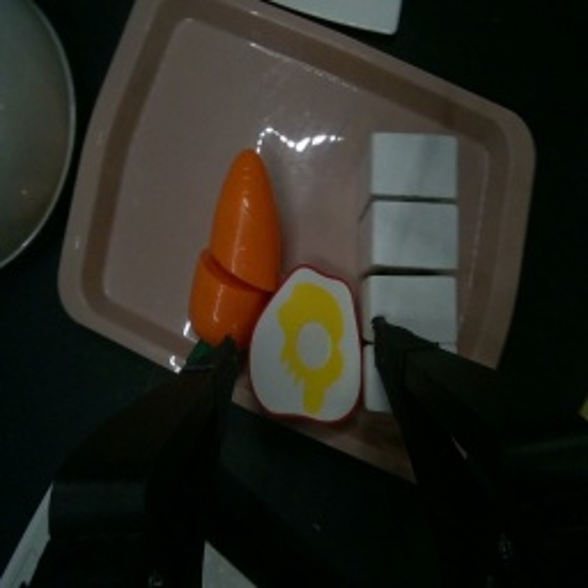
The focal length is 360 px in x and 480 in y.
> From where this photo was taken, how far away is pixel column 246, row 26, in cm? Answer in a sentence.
The camera sees pixel column 246, row 26 at a depth of 17.5 centimeters.
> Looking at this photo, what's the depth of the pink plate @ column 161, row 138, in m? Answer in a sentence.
The distance from the camera to the pink plate @ column 161, row 138 is 0.178 meters.
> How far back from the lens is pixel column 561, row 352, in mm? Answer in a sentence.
Seen from the camera, pixel column 561, row 352 lies at a depth of 169 millimeters.
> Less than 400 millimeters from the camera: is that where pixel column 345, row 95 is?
Yes
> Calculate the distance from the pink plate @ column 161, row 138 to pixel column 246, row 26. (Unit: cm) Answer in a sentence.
The actual distance between the pink plate @ column 161, row 138 and pixel column 246, row 26 is close to 5.9 centimeters.
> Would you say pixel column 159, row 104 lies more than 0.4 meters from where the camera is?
No
